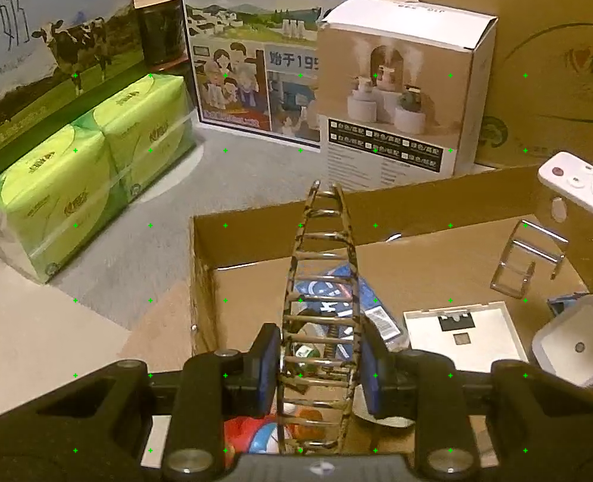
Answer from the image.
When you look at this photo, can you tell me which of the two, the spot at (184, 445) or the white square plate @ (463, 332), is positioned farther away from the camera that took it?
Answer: The white square plate @ (463, 332)
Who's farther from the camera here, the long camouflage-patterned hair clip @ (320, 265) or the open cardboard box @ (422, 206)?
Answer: The open cardboard box
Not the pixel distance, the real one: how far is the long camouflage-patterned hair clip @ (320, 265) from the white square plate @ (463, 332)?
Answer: Approx. 22.4 cm
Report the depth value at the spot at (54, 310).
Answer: Approx. 35.9 cm
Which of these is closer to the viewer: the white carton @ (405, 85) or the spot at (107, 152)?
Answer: The white carton @ (405, 85)
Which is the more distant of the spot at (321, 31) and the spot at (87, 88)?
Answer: The spot at (87, 88)
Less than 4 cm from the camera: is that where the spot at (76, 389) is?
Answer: No
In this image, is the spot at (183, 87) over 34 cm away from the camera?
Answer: Yes
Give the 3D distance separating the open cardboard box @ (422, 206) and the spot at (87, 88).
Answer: Approx. 36.4 cm
